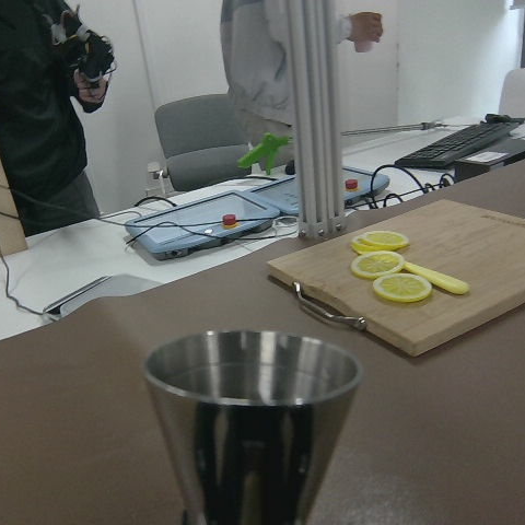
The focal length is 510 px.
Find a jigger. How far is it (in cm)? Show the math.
Location: (257, 459)
Edges: (162, 428), (340, 428)
Apparent size = 340 − 162 = 178 px
Actual size ≈ 7.0 cm
Distance = focal length × actual size ÷ apparent size = 510 × 7.0 ÷ 178 = 20.1 cm
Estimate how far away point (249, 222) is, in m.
1.061
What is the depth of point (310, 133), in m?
0.667
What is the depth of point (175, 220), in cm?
113.8
